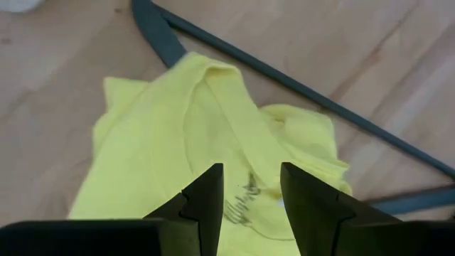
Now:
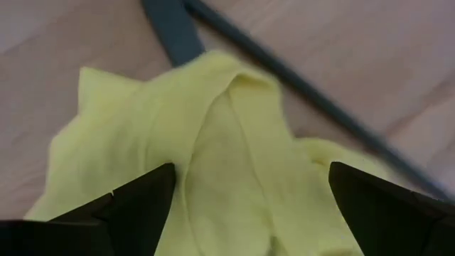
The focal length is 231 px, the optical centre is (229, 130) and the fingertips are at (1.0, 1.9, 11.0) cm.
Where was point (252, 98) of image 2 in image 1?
[222, 81]
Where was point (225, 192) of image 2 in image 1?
[211, 146]
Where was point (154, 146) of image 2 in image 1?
[161, 124]
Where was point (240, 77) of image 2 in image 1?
[211, 69]
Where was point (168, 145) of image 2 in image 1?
[168, 124]
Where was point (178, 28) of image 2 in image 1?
[165, 39]
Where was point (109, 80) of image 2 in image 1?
[124, 84]
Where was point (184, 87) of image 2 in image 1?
[175, 80]
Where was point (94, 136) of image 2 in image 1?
[120, 124]
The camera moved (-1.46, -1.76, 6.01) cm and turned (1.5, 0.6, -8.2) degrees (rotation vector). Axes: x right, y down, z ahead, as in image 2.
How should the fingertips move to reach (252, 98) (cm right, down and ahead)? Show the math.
In image 1: (222, 81)
Lens distortion: small
With the camera's turn undone = (222, 81) rotated by (-1.5, -0.6, 8.2) degrees = (226, 87)
Shift in x = 226 - 252 = -26 px
Pixels from centre = 226 - 229 = -3 px
Depth = (focal length · move right - pixels from centre · move ahead) / shift = (231 · (-1.46) - (-3) · 6.01) / (-26) = (-337.26 - (-18.03)) / (-26) = -319.23 / (-26) = 12.3 cm
Right of the camera = (x - centre x) · depth / focal length = (252 - 229) · 12.3 / 231 = 1.2 cm
Down from the camera = (y - centre y) · depth / focal length = (98 - 130) · 12.3 / 231 = -1.7 cm
From the fingertips = (right, down, depth) - fingertips = (1.2, -1.7, 12.3) - (1.0, 1.9, 11.0) = (0.2, -3.6, 1.3) cm
Would closing now pinch that exact spot? no
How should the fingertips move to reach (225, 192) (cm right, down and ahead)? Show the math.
In image 1: (211, 146)
Lens distortion: small
With the camera's turn undone = (211, 146) rotated by (-1.5, -0.6, 8.2) degrees = (206, 149)
Shift in y = 149 - 192 = -43 px
Pixels from centre = 149 - 130 = 19 px
Depth = (focal length · move down - pixels from centre · move ahead) / shift = (231 · (-1.76) - 19 · 6.01) / (-43) = (-406.56 - 114.19) / (-43) = -520.75 / (-43) = 12.1 cm
Right of the camera = (x - centre x) · depth / focal length = (225 - 229) · 12.1 / 231 = -0.2 cm
Down from the camera = (y - centre y) · depth / focal length = (192 - 130) · 12.1 / 231 = 3.2 cm
From the fingertips = (right, down, depth) - fingertips = (-0.2, 3.2, 12.1) - (1.0, 1.9, 11.0) = (-1.2, 1.3, 1.1) cm
Would closing now pinch that exact spot? maybe
